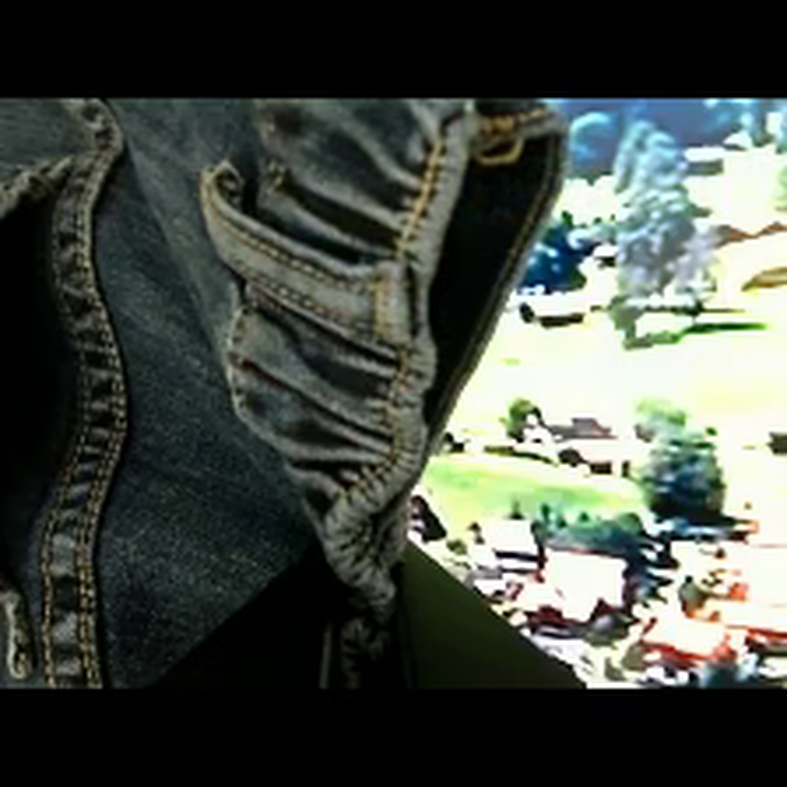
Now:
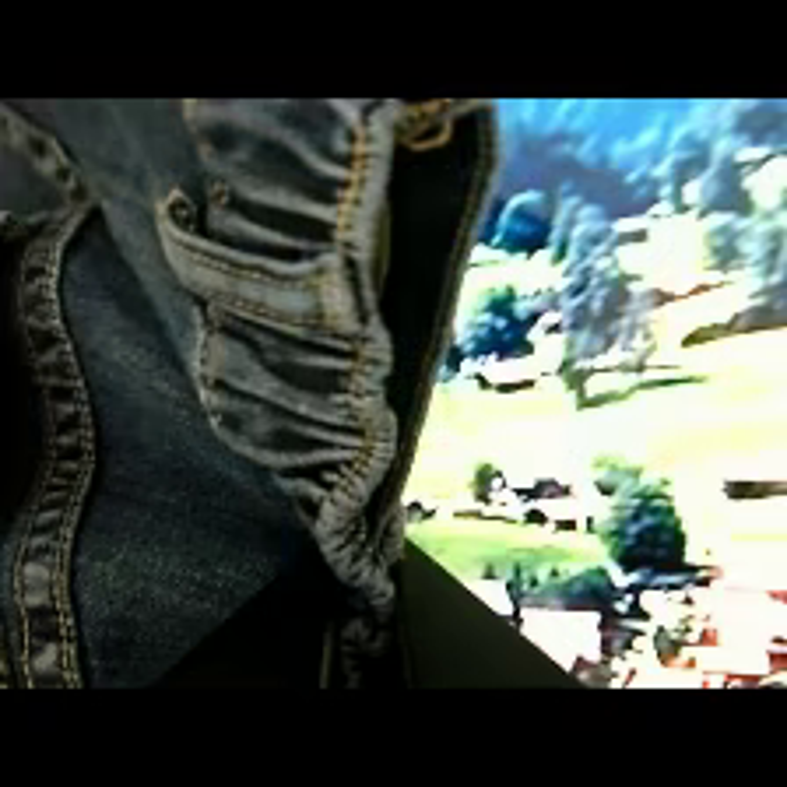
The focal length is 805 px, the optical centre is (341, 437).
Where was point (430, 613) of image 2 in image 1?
on the gripper
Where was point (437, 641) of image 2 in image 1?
on the gripper
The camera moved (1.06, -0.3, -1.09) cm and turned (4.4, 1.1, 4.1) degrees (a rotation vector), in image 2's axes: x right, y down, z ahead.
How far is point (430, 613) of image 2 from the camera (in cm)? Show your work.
Match in image 1: it moves with the camera, so can't triangulate
Estimated depth ≈ 12.1 cm
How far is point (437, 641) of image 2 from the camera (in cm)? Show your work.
Match in image 1: it moves with the camera, so can't triangulate
Estimated depth ≈ 11.3 cm
